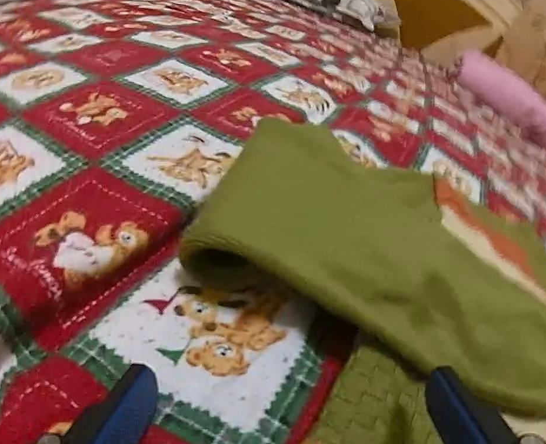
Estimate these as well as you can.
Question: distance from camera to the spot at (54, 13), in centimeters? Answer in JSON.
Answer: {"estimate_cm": 42.5}

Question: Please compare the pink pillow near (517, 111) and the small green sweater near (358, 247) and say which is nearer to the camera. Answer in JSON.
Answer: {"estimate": "small green sweater"}

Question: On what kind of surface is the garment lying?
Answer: A patterned quilt or bedspread.

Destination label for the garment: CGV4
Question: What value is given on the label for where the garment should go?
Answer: CGV4

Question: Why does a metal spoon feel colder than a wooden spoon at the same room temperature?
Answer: Metal conducts heat away from the hand more quickly than wood does.

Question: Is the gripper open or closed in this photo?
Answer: It is open.

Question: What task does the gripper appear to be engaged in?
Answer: Handling or folding a garment.

